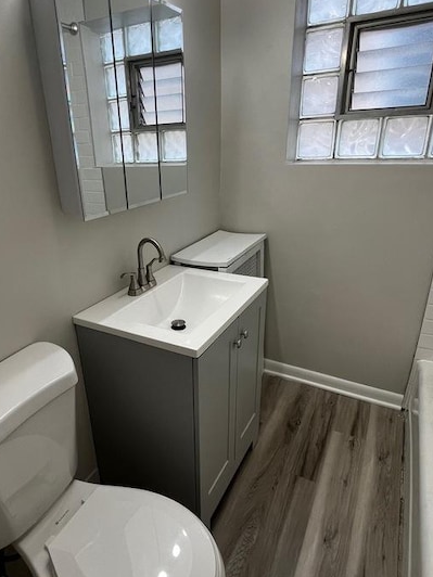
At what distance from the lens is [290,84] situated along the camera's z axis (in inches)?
74.2

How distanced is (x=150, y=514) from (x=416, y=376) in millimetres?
1471

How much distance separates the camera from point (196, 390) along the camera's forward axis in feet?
3.80

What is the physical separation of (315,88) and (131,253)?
1.29 m

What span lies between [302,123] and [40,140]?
1448mm

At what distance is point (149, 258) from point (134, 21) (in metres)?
0.86

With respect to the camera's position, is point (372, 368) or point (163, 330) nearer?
point (163, 330)

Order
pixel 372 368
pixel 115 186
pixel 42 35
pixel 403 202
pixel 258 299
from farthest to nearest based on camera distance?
pixel 372 368
pixel 403 202
pixel 258 299
pixel 115 186
pixel 42 35

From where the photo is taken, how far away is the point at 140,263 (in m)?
1.47

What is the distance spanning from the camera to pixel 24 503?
93 centimetres

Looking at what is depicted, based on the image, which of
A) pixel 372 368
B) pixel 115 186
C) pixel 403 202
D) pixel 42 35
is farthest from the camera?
pixel 372 368

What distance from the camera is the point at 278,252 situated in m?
2.17

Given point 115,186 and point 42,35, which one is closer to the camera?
point 42,35

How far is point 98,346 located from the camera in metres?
1.28

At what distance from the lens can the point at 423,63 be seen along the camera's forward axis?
1.82 meters

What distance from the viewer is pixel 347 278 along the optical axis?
81.0 inches

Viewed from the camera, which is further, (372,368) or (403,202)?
(372,368)

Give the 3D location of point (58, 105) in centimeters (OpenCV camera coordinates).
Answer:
(-45, -52, 104)

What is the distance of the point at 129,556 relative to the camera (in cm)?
92

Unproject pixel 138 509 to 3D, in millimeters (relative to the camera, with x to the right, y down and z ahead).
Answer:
(-222, 616, 1030)

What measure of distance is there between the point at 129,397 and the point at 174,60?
51.2 inches

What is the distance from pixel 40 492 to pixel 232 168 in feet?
5.79

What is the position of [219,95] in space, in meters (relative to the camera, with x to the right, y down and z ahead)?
(0.00, -1.00, 2.02)
